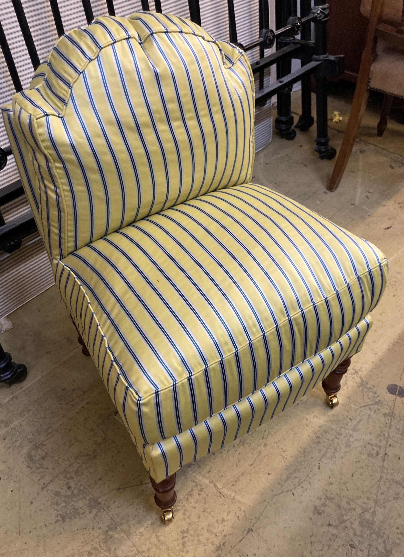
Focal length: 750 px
The nearer to the camera, of pixel (394, 30) and the seat cushion near (215, 302), is the seat cushion near (215, 302).
The camera is separated from the turned wooden leg near (165, 496) by 1.5 m.
The distance from the chair backrest near (130, 126) to the seat cushion near (215, 302) is 0.4 m.
In the real scene, the turned wooden leg near (165, 496) and pixel (216, 271) are separated by 0.5 m, point to point.
The vector from pixel (251, 352) to pixel (155, 431) has a length of 0.2 m.
The distance between the lens and the chair backrest near (130, 126) is 1.5 m.
The picture puts pixel (216, 271) at a depth of 1.4 m.
